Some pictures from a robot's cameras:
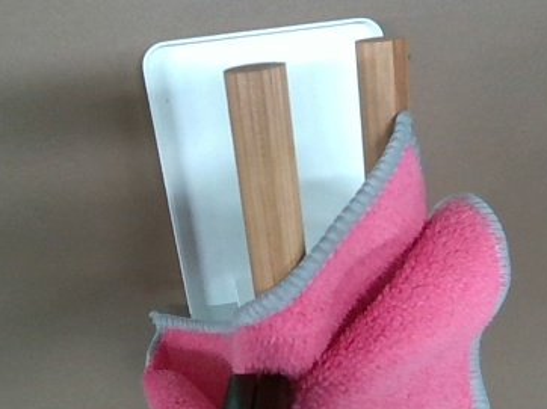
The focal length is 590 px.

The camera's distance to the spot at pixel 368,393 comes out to 160 millimetres.
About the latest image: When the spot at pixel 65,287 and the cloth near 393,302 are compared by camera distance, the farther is the spot at pixel 65,287.
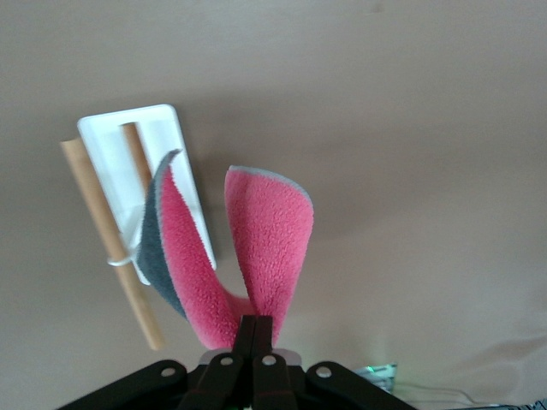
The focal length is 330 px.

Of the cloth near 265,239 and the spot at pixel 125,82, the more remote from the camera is the spot at pixel 125,82.
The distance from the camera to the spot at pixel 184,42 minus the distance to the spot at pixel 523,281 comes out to -274 millimetres.
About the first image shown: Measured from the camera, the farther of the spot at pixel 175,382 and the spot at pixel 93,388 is the spot at pixel 93,388.
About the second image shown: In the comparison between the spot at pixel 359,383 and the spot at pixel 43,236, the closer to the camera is the spot at pixel 359,383.
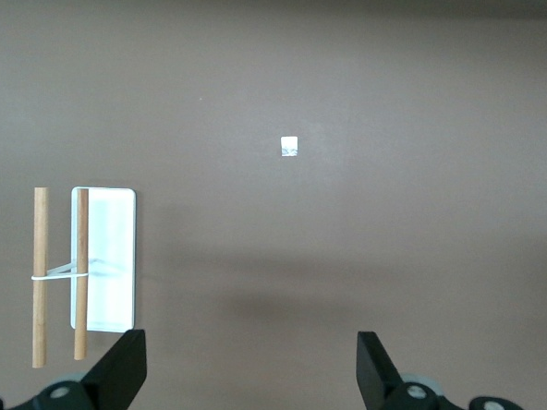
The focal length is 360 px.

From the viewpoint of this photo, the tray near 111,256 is 592 millimetres away.
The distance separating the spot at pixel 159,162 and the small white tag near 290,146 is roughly 216 millimetres.
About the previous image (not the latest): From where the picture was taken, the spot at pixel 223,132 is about 411 millimetres away.
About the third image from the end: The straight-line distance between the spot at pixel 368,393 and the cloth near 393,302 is 26 millimetres.
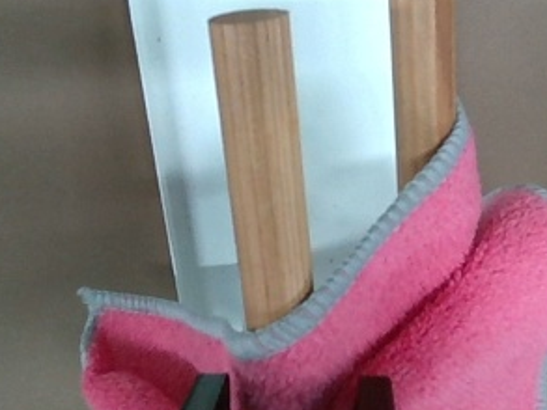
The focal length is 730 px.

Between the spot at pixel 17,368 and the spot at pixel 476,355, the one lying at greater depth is the spot at pixel 17,368.
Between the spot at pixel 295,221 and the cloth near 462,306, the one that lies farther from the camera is the cloth near 462,306.
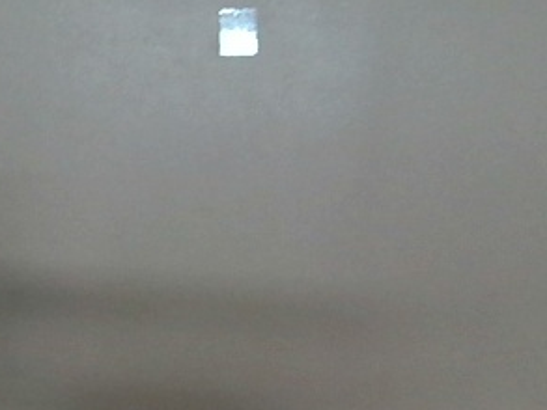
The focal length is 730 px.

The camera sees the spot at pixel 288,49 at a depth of 522 millimetres.
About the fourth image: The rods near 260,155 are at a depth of 132 millimetres.
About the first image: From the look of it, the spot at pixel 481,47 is 270 millimetres from the camera.
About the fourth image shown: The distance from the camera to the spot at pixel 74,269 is 283 millimetres.
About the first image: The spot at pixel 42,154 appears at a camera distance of 257 millimetres.
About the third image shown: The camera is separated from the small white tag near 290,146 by 569 millimetres.
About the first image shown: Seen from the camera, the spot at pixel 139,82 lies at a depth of 253 millimetres.
